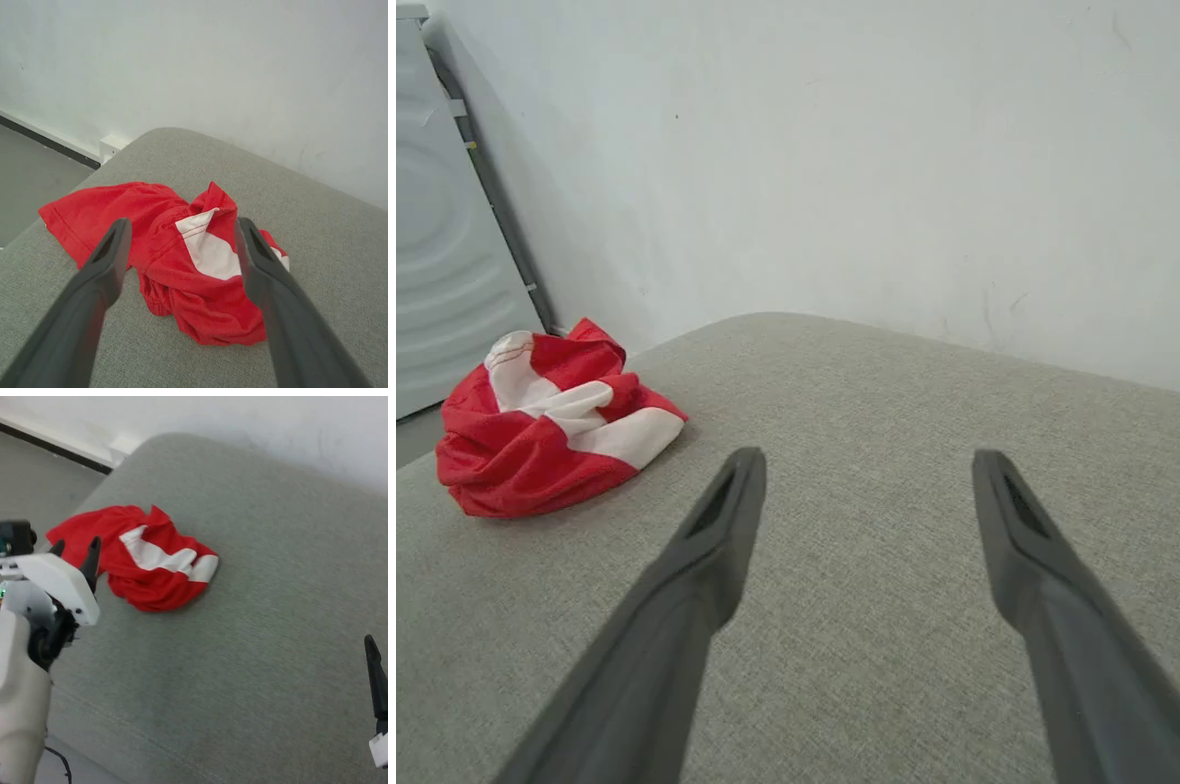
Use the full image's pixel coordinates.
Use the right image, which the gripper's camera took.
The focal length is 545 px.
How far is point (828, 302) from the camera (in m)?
0.775
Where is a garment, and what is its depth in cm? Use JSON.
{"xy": [543, 430], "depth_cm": 30.0}
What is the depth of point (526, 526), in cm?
31.0
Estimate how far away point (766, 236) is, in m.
0.801
